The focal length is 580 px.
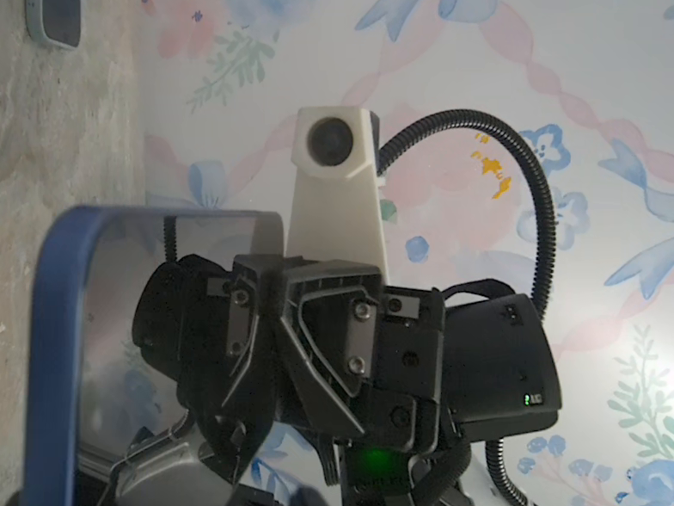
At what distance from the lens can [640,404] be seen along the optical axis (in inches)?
32.87

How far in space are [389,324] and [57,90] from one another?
26.8 centimetres

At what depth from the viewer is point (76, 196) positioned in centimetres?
41.4

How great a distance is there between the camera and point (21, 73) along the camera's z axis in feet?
0.994

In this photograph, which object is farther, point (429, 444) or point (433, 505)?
point (433, 505)

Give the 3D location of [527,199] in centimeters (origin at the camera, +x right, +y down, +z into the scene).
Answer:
(20.4, -6.3, 75.6)

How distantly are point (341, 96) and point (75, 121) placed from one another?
38.0 centimetres

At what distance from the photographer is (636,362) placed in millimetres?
819

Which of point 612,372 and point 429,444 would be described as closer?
point 429,444

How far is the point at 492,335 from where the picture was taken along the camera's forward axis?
32.7 centimetres

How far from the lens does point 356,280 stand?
251 millimetres

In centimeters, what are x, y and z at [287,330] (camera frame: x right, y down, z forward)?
(-1.8, 2.4, 20.0)

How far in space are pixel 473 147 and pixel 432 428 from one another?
521mm

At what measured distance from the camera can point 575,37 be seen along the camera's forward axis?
721 millimetres

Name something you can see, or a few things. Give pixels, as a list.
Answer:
- blue-edged phone (105, 301)

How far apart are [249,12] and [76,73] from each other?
0.333m

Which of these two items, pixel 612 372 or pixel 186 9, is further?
pixel 612 372

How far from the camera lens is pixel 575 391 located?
82.6 cm
